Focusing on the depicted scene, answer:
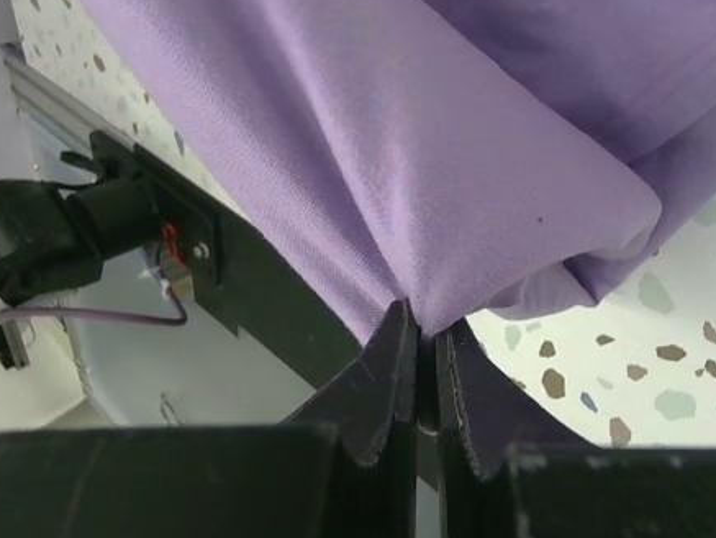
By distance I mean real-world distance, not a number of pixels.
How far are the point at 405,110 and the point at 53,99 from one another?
2.070ft

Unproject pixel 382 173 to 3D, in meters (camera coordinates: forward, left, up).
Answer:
(0.148, -0.006, 0.022)

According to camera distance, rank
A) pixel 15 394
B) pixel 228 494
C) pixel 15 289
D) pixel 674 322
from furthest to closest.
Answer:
pixel 15 394 → pixel 15 289 → pixel 674 322 → pixel 228 494

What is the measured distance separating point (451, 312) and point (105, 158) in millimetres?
569

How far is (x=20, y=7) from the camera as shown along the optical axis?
655mm

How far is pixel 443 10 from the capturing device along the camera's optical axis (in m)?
0.28

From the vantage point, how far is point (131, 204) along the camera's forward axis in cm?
55.8

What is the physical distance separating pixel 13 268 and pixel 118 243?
0.278 ft

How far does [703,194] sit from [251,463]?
0.24 meters

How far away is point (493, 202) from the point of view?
0.14 metres

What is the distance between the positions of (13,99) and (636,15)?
0.73 metres

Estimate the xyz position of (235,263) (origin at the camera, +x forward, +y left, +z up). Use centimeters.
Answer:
(53.6, 9.7, 0.5)

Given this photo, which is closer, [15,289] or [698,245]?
[698,245]

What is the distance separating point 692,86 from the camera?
21.8cm

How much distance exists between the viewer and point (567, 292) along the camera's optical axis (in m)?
0.28

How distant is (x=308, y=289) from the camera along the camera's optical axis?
0.47 metres

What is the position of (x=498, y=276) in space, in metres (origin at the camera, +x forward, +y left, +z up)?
(0.133, -0.030, -0.002)

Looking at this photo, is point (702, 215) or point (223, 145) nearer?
point (223, 145)

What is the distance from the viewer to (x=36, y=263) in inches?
19.61

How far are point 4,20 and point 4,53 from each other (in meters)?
0.04

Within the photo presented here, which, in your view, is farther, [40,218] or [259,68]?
[40,218]

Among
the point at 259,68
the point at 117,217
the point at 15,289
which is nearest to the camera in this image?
the point at 259,68

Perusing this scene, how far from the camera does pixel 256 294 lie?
0.53 m
